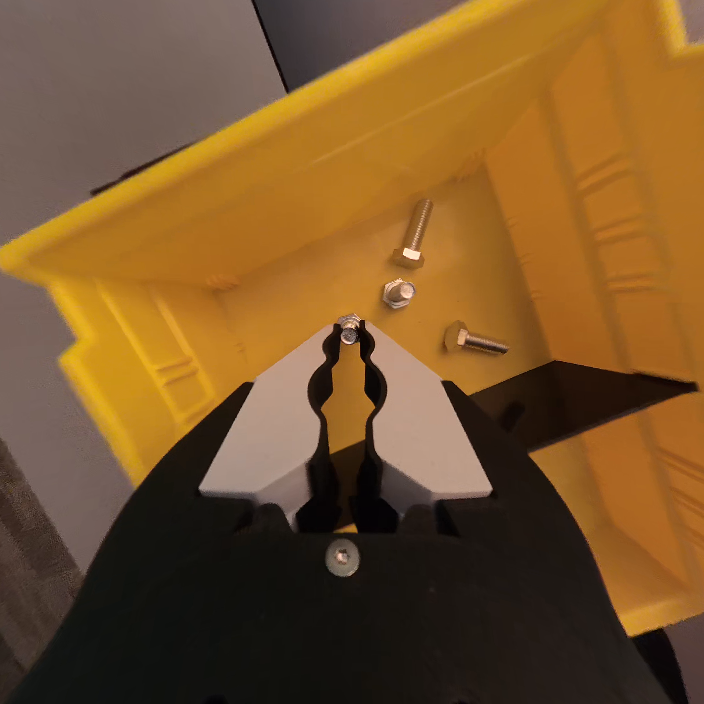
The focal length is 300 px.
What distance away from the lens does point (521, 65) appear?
104mm

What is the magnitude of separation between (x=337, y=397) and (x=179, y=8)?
24.2 cm

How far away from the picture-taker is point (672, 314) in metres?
0.116

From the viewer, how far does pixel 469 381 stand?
19.6 cm

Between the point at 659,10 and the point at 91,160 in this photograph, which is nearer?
the point at 659,10

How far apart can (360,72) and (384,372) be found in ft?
0.280

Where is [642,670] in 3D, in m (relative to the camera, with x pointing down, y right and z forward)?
(0.045, 0.041, 0.042)

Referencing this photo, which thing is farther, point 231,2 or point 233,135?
point 231,2

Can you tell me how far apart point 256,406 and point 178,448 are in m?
0.021

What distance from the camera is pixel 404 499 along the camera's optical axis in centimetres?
6.9

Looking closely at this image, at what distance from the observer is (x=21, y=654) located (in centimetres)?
111.6

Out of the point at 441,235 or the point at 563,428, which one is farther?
the point at 441,235

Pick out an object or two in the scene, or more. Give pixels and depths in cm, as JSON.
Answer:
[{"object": "yellow bin", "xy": [267, 182], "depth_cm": 10.6}, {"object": "nut", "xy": [349, 332], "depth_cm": 14.0}]

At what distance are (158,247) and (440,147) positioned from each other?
0.422ft

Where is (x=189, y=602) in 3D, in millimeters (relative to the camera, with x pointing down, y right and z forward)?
(38, -25, 45)

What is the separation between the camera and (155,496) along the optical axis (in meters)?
0.063

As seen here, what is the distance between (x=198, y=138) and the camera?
177 mm

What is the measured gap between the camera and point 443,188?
0.589 ft
